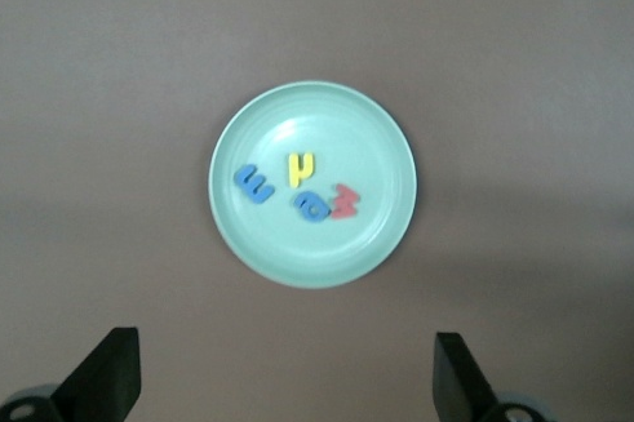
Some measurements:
- What is the lateral distance, with direction, from the gripper tips to the green plate at <313, 111> in mm?
- right by 4 mm
- How far must the end effector move forward until its tips are level with the green plate at <313, 111>?
(1) 342 mm
(2) 214 mm
(3) 134 mm
- 1
